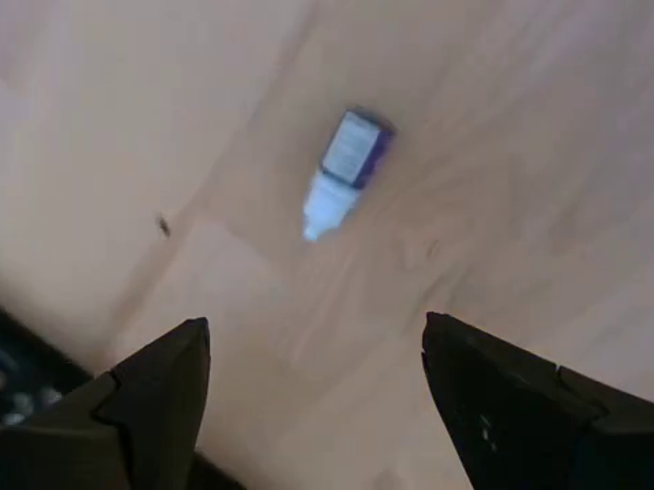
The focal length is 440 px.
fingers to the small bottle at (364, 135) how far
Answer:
75 mm
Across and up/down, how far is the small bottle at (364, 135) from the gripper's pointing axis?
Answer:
21 mm right, 40 mm up
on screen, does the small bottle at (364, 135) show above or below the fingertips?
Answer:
above
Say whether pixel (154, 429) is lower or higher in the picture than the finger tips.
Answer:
lower
